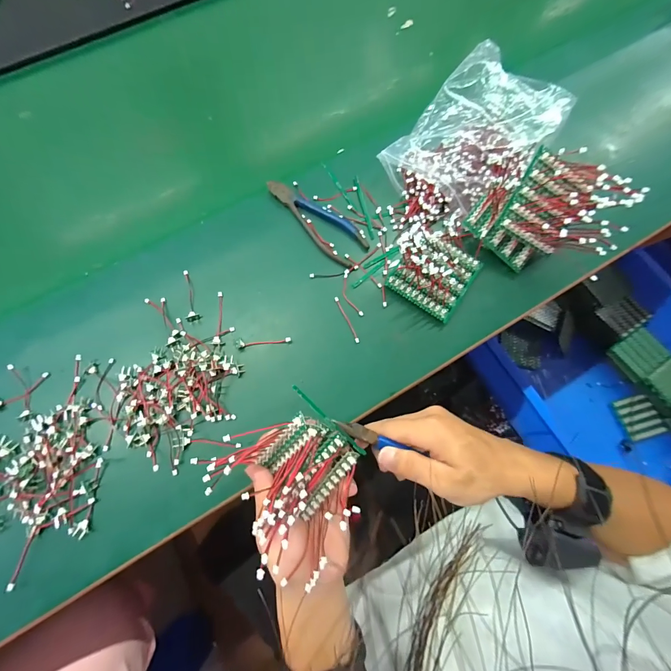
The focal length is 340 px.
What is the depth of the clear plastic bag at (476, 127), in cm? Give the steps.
Edges: (504, 70), (396, 190)
True span ≈ 19.5 cm
Span in the image = √((504 - 396)² + (190 - 70)²) = 161 px
Depth = focal length × true span / span in the image = 340 × 19.5 / 161 = 41.2 cm
